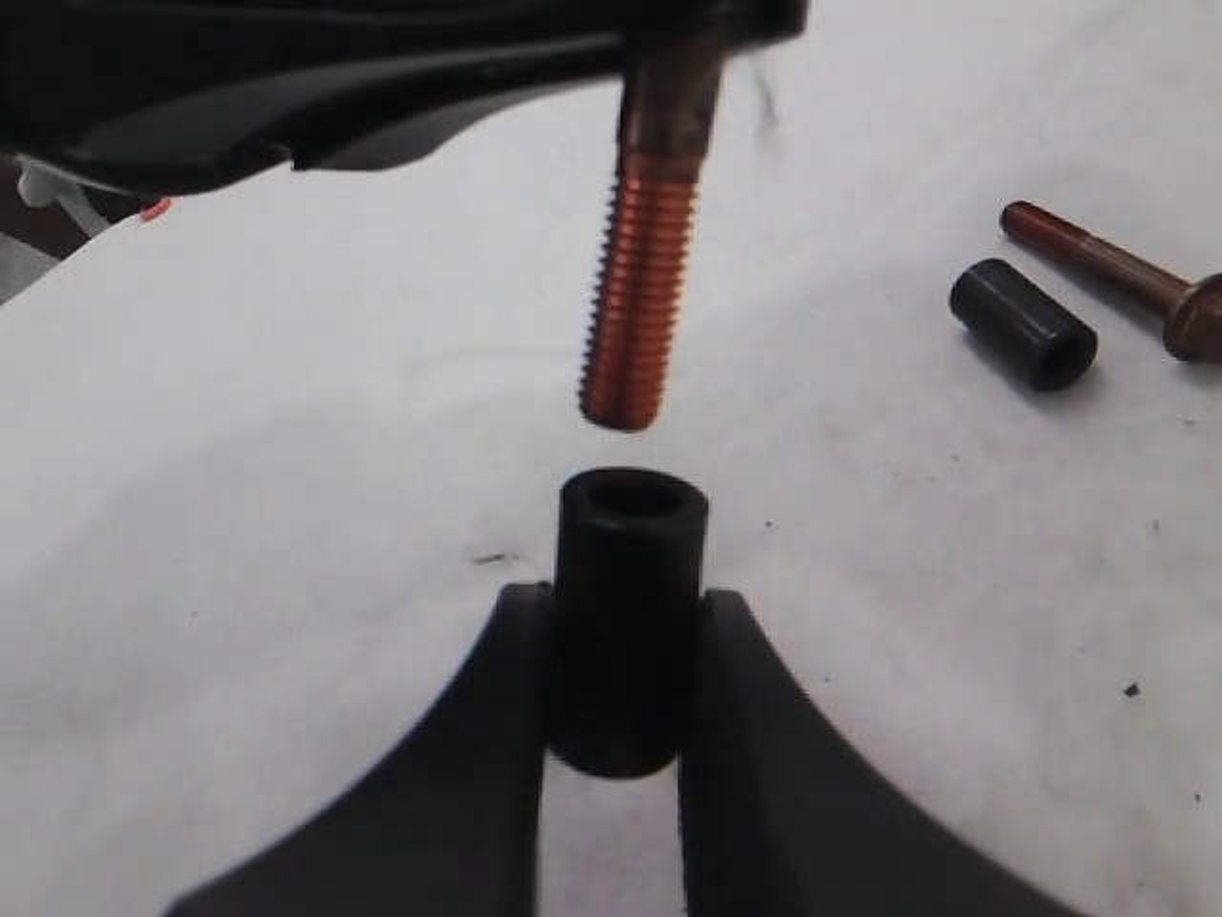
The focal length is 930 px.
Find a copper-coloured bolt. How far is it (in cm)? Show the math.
Position in the image: (648, 287)
Edges: (607, 219), (692, 235)
Span in pixels = sqrt((692 - 607)^2 + (235 - 219)^2) = 86 px
True span ≈ 1.0 cm
Distance from the camera = focal length * true span / span in pixels = 930 * 1.0 / 86 = 10.8 cm
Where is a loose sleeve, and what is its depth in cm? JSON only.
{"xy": [1026, 321], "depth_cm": 21.9}
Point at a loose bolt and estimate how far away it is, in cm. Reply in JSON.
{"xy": [1127, 277], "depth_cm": 22.2}
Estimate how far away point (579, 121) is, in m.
0.41
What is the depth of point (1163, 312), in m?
0.21
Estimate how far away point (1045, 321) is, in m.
0.22
